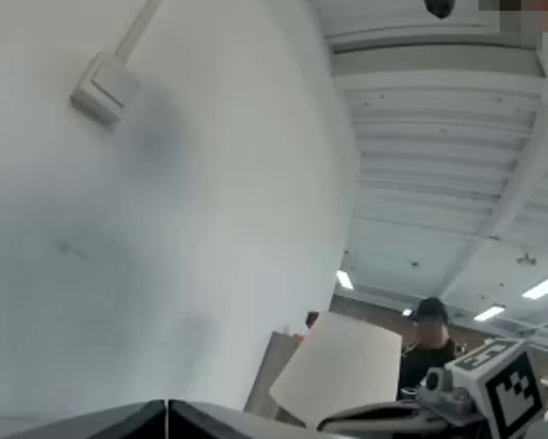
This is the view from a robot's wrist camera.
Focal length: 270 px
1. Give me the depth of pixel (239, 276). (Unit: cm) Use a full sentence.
Along the camera's viewing axis, pixel (239, 276) is 81.9 cm out.
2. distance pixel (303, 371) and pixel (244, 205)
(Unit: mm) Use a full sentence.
In the real scene, pixel (303, 371) and pixel (244, 205) are separated by 515 mm, point to point.
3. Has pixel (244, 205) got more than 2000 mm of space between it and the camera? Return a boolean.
false
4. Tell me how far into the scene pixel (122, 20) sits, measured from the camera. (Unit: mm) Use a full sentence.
The distance between the lens and pixel (122, 20) is 407 mm.
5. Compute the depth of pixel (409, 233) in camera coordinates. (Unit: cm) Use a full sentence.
In camera coordinates, pixel (409, 233) has a depth of 320.5 cm.
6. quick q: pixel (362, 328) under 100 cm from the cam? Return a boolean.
true
